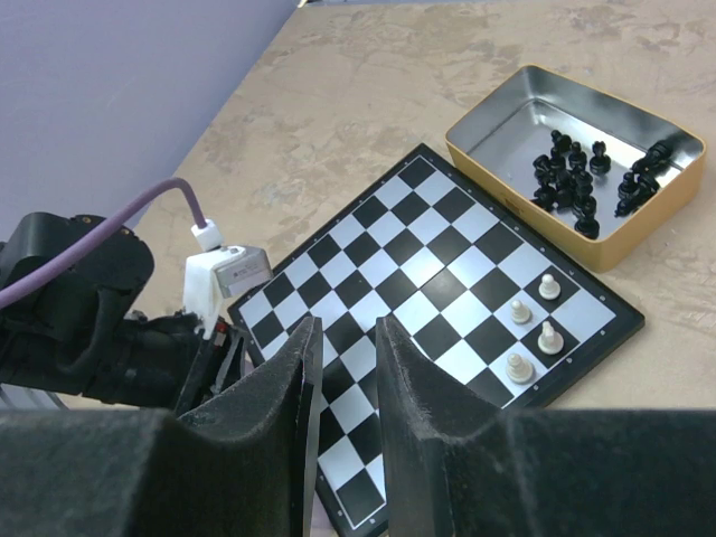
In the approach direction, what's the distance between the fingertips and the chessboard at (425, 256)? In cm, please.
about 21.5 centimetres
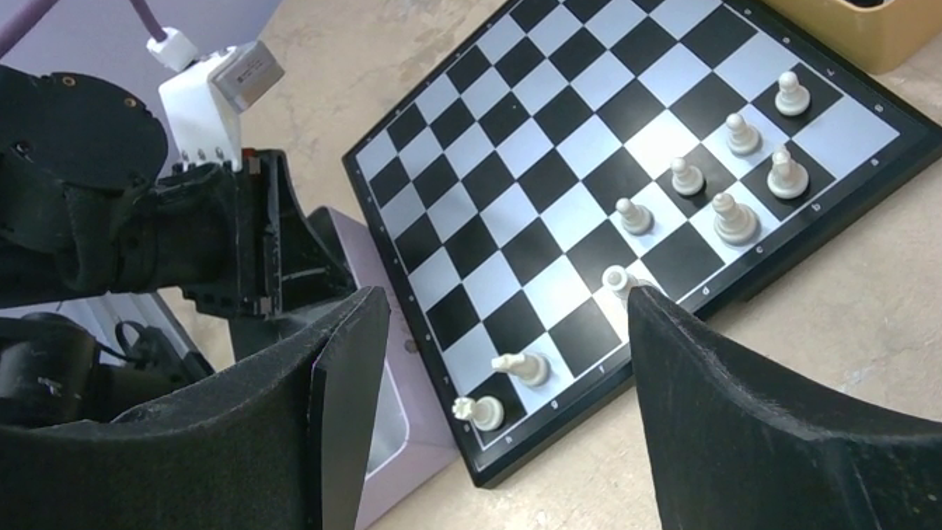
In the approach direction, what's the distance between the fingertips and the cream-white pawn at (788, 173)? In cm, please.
about 10.9 centimetres
